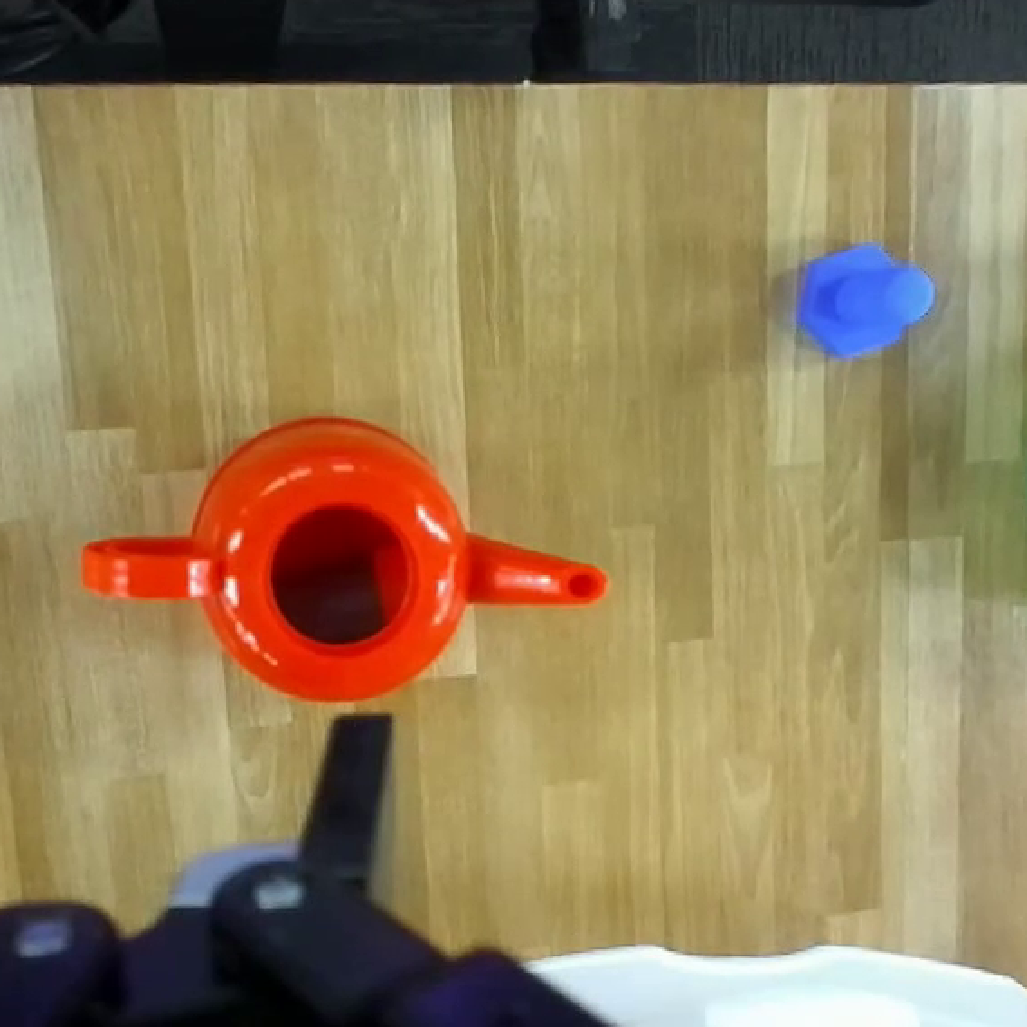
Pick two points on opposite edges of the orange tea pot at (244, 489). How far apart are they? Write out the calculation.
True size ≈ 10.5 cm
Edge pixels: (278, 691), (412, 445)
Size in pixels = √((412 - 278)² + (691 - 445)²) = 280 px
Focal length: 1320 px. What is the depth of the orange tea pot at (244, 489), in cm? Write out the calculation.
Distance from the camera = focal length · true size / size in pixels = 1320 · 10.5 / 280 = 49.5 cm
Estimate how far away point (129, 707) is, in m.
0.564
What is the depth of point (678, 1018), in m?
0.489
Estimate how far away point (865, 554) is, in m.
0.610
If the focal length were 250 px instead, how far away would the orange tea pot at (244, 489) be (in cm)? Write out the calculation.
Distance from the camera = focal length · true size / size in pixels = 250 · 10.5 / 280 = 9.4 cm
